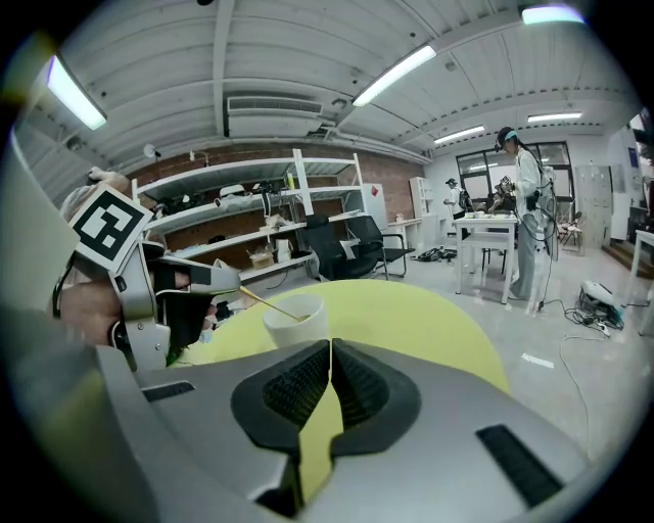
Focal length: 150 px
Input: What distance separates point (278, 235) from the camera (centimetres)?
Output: I'd say 264.6 centimetres.
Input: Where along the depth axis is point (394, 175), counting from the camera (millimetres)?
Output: About 4185 millimetres from the camera.
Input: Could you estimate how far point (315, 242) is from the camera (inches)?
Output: 79.8 inches, roughly.
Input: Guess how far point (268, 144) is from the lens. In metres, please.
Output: I'd say 2.331 metres.
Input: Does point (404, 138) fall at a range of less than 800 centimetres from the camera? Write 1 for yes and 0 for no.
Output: 1
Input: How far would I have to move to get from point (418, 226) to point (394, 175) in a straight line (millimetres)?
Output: Estimated: 1744 millimetres.
